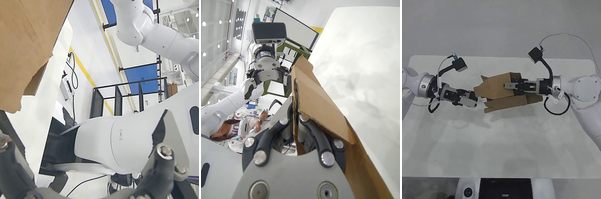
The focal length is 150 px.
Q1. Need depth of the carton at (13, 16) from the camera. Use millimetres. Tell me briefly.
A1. Looks like 81 mm.

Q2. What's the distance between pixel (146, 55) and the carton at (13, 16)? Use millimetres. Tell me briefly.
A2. It comes to 3910 mm.

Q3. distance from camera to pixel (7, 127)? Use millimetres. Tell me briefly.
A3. It's roughly 87 mm from the lens.

